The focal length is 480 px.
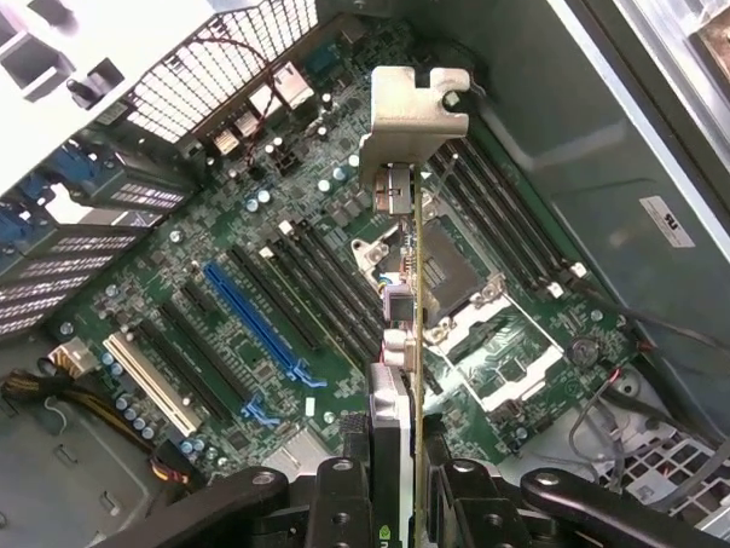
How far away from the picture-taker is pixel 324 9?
0.27 meters

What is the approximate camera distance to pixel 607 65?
0.588 ft

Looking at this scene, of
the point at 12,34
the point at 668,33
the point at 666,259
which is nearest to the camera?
the point at 666,259

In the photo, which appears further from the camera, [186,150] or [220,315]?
[220,315]

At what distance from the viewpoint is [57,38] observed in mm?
325

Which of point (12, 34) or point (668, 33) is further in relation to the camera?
point (668, 33)

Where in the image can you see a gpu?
[409,266]

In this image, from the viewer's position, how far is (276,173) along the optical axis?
0.32 m

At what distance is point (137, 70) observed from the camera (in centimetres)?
17.3

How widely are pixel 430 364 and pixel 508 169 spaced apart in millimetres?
145

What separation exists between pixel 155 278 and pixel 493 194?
0.24m

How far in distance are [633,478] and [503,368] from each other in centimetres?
12.4

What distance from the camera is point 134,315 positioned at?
1.071ft

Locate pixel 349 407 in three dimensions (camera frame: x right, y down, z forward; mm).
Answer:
(-11, 95, 337)

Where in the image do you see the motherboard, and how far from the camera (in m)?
(222, 249), 0.326 m

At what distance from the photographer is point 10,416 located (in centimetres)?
26.1

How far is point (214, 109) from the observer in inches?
11.18

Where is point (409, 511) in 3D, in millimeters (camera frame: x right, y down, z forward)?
(12, 64, 127)

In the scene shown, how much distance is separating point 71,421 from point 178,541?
268mm
